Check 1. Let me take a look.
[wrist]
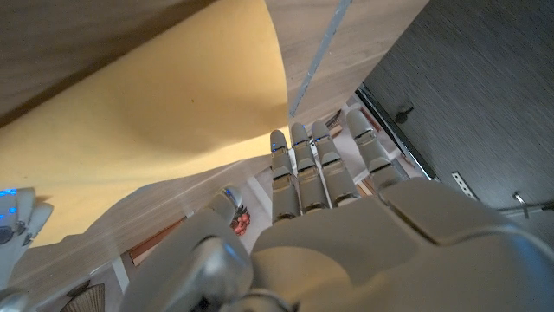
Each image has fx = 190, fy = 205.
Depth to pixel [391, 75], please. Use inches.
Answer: approx. 58.3 in
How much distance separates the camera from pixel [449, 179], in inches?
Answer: approx. 57.0 in
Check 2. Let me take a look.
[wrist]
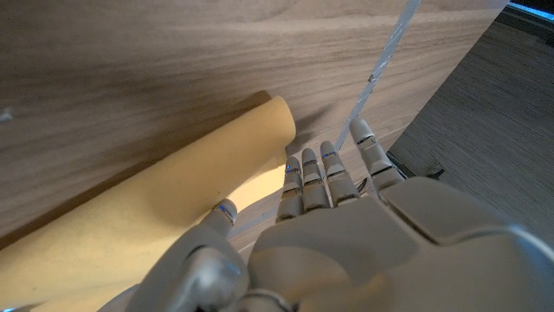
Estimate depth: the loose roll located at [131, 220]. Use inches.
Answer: approx. 4.0 in
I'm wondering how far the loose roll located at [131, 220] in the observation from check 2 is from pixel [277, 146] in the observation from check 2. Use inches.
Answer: approx. 3.5 in
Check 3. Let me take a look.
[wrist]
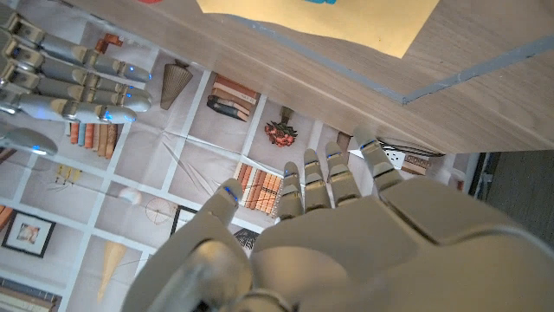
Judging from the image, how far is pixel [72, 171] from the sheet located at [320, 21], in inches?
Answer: approx. 23.8 in
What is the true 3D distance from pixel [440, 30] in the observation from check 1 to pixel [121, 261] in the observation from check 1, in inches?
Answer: approx. 67.0 in
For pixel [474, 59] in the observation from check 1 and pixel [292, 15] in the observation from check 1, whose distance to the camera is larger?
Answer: pixel [474, 59] in the observation from check 1
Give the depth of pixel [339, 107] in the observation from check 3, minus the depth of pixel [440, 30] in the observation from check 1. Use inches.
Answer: -25.7 in
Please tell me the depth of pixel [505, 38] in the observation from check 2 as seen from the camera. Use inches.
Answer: approx. 36.0 in
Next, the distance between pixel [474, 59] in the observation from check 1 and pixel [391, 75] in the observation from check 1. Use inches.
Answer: approx. 19.4 in
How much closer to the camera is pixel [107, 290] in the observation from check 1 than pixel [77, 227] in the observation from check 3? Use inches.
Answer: 3.0 in
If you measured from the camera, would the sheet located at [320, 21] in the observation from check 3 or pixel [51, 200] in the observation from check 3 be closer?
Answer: the sheet located at [320, 21] in the observation from check 3
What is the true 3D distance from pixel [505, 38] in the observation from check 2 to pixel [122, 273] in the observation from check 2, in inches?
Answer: approx. 60.9 in
